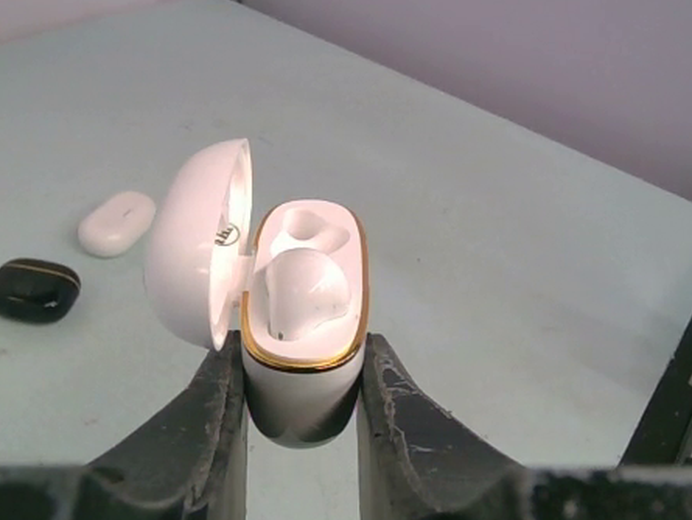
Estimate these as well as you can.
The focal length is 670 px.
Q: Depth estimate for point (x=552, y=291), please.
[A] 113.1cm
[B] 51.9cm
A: [B]
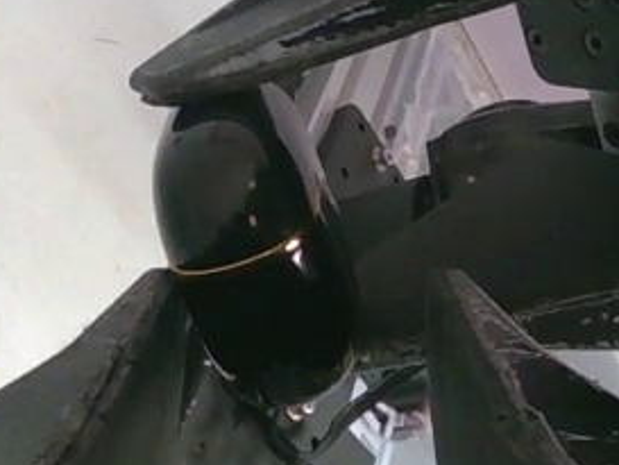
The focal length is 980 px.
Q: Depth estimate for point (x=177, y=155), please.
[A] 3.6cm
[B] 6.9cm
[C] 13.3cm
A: [C]
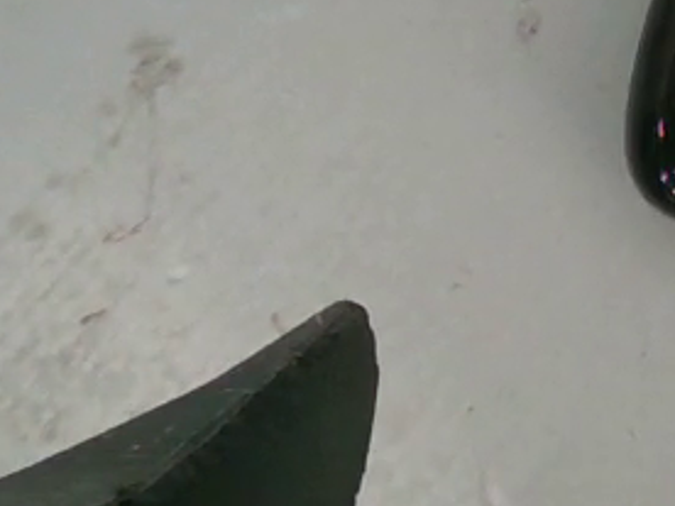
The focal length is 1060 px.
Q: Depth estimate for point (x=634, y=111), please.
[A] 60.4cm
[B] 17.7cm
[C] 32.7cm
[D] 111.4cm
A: [B]
